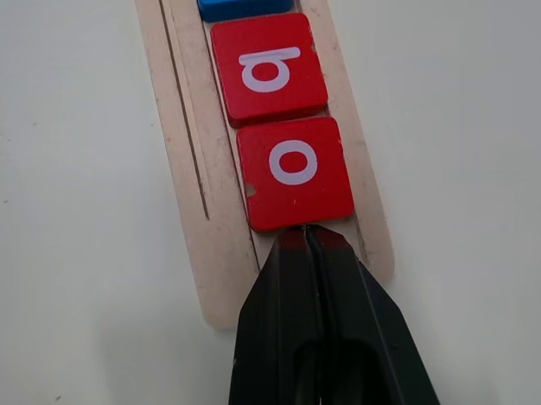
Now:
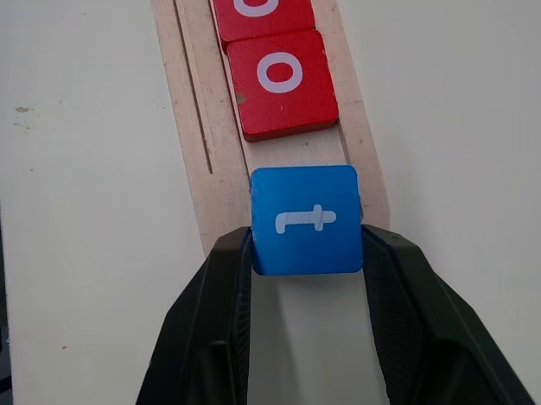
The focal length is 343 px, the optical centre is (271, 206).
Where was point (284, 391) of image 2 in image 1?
out of view
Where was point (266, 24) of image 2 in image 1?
[277, 100]
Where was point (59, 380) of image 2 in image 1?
out of view
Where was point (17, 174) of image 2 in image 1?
out of view
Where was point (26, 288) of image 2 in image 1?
out of view
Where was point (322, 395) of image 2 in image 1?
out of view
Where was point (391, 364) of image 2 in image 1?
on the gripper
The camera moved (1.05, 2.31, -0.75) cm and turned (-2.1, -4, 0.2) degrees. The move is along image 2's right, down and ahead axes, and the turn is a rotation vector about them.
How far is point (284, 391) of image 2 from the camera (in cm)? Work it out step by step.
Match in image 1: out of view, so can't triangulate
Depth ≈ 10.7 cm
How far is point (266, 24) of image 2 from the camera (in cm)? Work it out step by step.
Match in image 1: (277, 100)
Lens distortion: small
With the camera's turn undone = (277, 100) rotated by (2.1, 4, -0.2) degrees = (301, 86)
Parallax in y = 86 − 24 = 62 px
Pixels from centre = 86 − 206 = -120 px
Depth = (focal length × move down − pixels from centre × move ahead) ÷ parallax = (343 × 2.31 − (-120) × (-0.75)) ÷ 62 = (792.33 − 90) ÷ 62 = 702.33 ÷ 62 = 11.3 cm
